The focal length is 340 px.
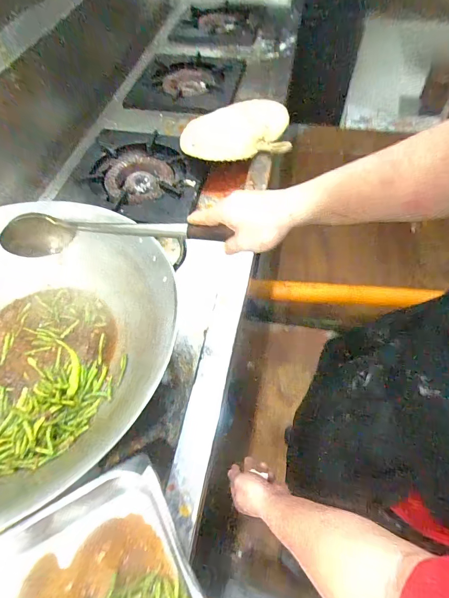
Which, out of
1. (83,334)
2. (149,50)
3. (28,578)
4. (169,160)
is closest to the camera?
(28,578)

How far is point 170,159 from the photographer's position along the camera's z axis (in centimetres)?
101.3

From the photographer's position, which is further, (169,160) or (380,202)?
(169,160)

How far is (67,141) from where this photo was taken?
1162mm

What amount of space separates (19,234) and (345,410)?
2.217 ft

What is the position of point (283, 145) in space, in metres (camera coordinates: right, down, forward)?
(0.163, -0.424, 0.928)

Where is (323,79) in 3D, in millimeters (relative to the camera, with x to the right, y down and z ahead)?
(291, -645, 982)

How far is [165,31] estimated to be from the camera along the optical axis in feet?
4.870

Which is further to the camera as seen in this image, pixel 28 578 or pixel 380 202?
pixel 28 578

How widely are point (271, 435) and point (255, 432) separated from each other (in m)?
0.061

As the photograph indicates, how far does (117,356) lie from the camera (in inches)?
23.80

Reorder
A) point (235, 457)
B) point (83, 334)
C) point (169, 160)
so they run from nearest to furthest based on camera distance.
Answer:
point (83, 334) < point (169, 160) < point (235, 457)

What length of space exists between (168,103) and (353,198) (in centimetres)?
106.7

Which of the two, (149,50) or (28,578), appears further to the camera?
(149,50)

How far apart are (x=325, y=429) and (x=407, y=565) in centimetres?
26.8

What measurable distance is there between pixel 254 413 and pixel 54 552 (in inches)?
35.74

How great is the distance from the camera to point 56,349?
0.639 m

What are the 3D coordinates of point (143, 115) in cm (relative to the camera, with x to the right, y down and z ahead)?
(-28.4, -64.7, 118.2)

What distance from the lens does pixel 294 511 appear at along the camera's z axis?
0.438 meters

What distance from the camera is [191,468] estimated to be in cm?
57.5

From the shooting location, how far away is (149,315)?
0.583 meters

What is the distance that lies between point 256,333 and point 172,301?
0.980 meters

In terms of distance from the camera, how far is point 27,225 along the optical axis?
0.643 meters
